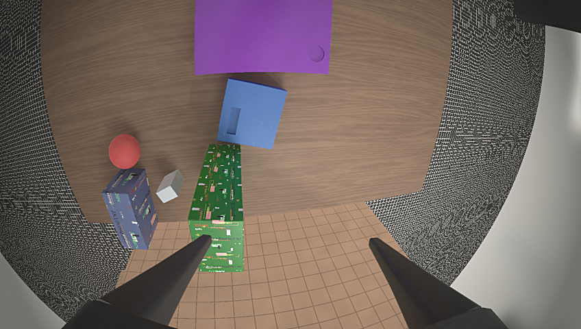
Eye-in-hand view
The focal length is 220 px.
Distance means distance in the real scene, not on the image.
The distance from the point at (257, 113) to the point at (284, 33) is 6 inches.
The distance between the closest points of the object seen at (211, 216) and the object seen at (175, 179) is 2 inches.
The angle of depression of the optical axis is 60°.
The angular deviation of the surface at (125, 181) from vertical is 0°.
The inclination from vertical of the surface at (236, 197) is 0°.
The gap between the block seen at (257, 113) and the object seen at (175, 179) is 5 inches.
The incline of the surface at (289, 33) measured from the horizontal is 0°.
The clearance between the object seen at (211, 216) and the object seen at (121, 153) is 5 inches.
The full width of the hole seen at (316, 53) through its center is 1 inch.
